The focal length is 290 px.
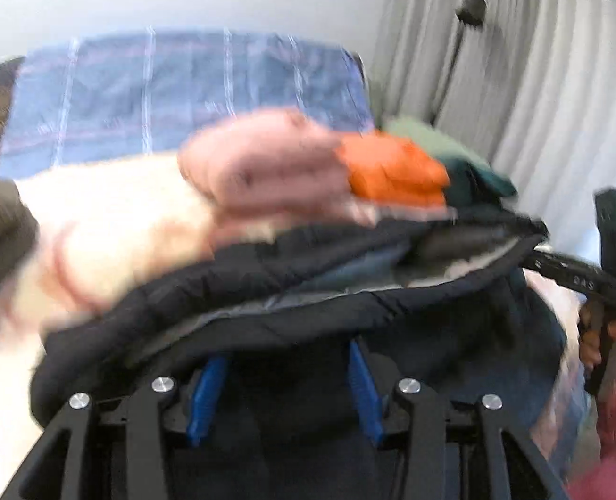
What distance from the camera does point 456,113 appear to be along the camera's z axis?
3.919 feet

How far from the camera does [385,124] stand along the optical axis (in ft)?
4.729

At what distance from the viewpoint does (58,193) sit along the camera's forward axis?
0.455m

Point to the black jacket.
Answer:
(275,297)

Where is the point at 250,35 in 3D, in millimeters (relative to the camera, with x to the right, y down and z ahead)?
(-224, -915, 966)

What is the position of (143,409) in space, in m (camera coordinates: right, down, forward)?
(-0.042, 0.041, 0.058)

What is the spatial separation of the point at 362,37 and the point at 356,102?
1.868ft

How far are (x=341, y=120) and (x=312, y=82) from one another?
216 millimetres

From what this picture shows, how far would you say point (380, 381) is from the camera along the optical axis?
0.082 m

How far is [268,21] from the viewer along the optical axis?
3.417ft

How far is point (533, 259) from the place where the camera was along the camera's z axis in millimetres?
214

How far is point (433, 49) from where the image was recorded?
1.166m

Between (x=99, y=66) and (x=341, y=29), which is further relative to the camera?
(x=341, y=29)

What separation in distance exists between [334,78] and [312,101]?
201 mm

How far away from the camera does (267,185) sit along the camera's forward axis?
15.54 inches

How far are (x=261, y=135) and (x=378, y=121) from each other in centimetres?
131.5

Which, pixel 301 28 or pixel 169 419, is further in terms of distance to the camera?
pixel 301 28

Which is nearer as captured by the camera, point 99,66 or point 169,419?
point 169,419
